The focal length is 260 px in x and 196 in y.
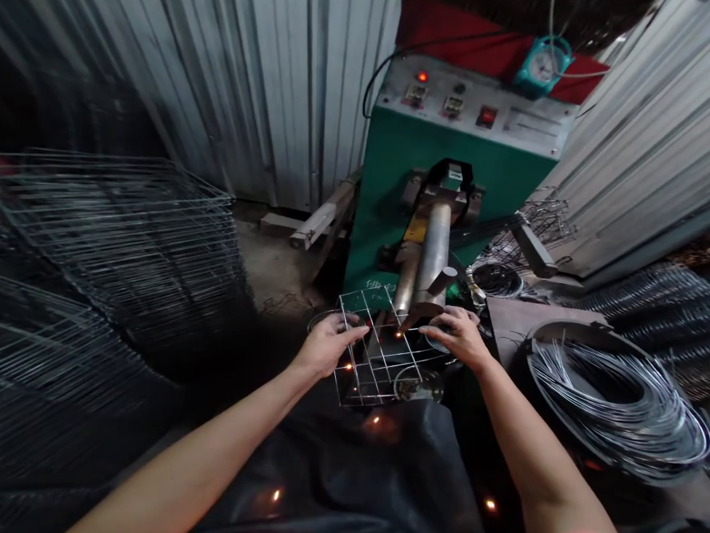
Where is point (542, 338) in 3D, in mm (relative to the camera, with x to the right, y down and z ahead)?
(529, 270, 626)

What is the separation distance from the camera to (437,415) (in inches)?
17.10

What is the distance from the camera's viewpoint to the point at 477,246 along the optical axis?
0.624 metres

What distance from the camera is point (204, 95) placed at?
1111 millimetres

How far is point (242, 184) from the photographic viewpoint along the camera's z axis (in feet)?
4.672

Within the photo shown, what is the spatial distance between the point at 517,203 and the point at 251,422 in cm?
63.4

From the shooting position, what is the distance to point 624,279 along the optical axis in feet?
3.558

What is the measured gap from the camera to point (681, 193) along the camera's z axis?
889mm

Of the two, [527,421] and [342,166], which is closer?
[527,421]

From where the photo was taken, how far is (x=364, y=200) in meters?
0.606

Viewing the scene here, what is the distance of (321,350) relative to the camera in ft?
1.078

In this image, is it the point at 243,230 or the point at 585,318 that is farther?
the point at 243,230

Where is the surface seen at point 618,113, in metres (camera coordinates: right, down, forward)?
(0.873, -0.687, 0.722)

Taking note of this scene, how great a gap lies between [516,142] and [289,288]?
1150mm

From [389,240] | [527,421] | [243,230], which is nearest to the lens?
[527,421]

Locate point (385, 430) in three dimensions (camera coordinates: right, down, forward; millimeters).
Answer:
(55, 396, 450)

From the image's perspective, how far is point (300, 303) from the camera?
1.247 metres

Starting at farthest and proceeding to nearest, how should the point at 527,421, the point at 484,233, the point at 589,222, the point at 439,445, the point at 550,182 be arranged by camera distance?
the point at 589,222 > the point at 550,182 > the point at 484,233 > the point at 439,445 > the point at 527,421

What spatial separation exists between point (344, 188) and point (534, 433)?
0.629 meters

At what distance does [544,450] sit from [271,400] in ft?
1.069

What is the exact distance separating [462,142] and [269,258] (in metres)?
1.310

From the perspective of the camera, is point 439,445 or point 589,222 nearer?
point 439,445

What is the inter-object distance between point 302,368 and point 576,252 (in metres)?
1.768
